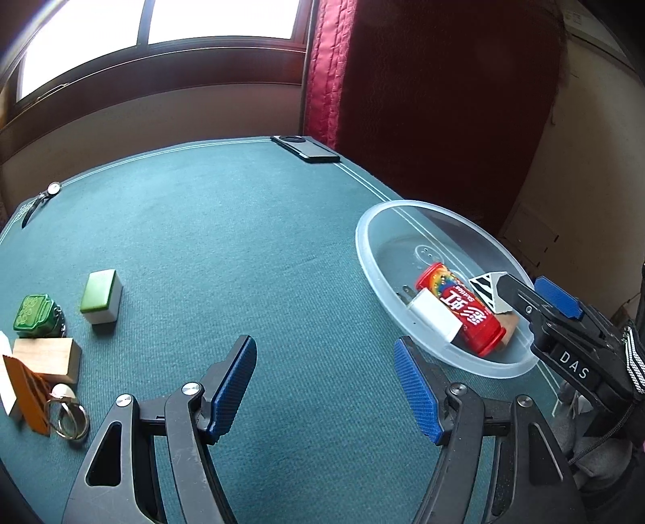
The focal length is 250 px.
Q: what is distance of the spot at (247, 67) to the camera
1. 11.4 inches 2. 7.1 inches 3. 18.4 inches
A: 3.
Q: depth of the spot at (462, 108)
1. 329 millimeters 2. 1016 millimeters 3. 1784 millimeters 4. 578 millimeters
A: 4.
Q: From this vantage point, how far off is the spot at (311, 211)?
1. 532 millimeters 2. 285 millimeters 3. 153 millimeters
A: 2.
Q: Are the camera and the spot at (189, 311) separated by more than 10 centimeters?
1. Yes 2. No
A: 1.
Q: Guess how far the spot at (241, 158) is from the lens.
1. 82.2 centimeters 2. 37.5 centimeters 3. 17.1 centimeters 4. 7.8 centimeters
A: 2.
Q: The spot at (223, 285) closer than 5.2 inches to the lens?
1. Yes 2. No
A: 2.
